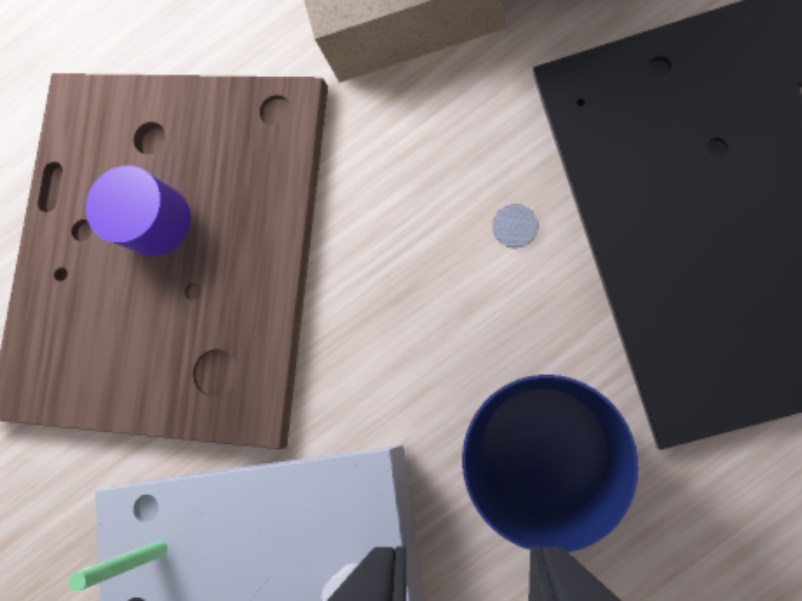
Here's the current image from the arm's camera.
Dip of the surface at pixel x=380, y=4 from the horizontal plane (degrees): 0
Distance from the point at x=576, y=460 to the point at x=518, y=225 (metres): 0.123
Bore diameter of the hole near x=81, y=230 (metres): 0.013
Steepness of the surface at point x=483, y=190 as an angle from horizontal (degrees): 0
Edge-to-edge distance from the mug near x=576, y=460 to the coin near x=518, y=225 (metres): 0.073
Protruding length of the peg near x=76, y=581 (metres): 0.064
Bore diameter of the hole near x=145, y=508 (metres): 0.013
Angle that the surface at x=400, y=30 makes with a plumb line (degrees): 0
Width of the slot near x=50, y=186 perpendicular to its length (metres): 0.012
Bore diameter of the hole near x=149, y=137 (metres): 0.019
